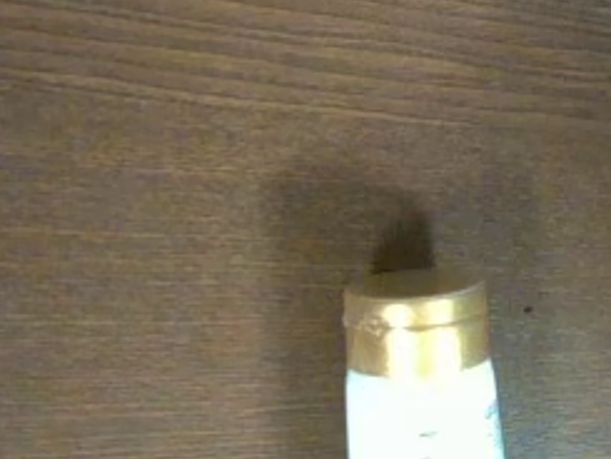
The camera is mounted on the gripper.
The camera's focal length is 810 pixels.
- What's the distance to point (305,66) from the camera position?
[A] 0.132 m [B] 0.060 m [C] 0.287 m
- C
- Find the depth of point (8,380).
[A] 0.156 m [B] 0.289 m
- B
- Estimate the distance from the camera to point (445,238).
[A] 0.297 m [B] 0.065 m [C] 0.139 m
- A
- From where this photo was taken, how far away is point (185,395)?
[A] 0.294 m [B] 0.639 m [C] 0.942 m [D] 0.434 m
- A
- Between point (445,238) and point (410,71), what's the distance?
[A] 0.099 m [B] 0.062 m
- B
